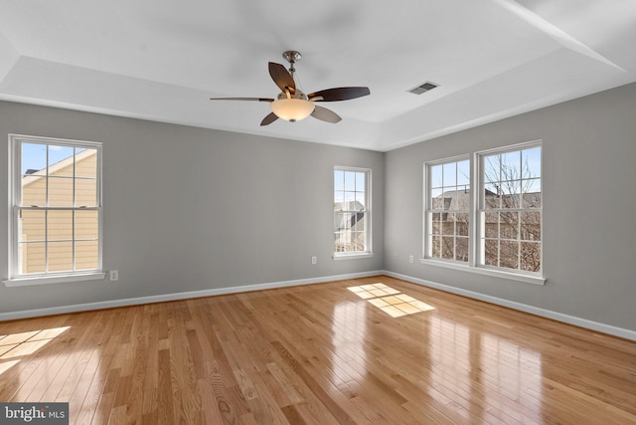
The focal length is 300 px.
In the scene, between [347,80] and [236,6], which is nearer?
[236,6]

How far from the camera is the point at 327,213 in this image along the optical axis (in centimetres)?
541

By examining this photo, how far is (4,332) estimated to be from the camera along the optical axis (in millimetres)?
3045

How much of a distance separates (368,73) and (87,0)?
2.67m

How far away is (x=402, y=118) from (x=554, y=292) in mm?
3230

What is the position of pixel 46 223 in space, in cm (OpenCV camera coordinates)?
(-335, 13, 365)

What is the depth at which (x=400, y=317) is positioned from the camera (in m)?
3.58

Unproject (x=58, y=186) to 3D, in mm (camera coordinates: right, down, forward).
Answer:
(-3258, -324, 3711)

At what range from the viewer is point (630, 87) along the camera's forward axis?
9.69 ft

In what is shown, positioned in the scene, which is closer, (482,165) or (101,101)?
(101,101)

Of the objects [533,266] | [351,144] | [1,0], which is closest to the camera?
[1,0]

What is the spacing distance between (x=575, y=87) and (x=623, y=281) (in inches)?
80.2

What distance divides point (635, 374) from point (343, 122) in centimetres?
440

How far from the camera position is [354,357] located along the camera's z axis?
8.35ft

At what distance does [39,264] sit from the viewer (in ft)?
11.8

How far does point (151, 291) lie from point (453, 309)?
4073 millimetres

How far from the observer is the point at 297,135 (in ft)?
15.9

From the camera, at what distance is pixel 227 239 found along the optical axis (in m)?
4.57

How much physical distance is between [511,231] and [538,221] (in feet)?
1.16

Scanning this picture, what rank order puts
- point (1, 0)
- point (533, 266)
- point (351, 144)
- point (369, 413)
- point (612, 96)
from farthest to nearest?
1. point (351, 144)
2. point (533, 266)
3. point (612, 96)
4. point (1, 0)
5. point (369, 413)

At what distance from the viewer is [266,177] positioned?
4.87 meters

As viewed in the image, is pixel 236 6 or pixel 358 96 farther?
pixel 358 96

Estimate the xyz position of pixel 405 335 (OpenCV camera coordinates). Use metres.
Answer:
(0.89, 1.25, 3.01)
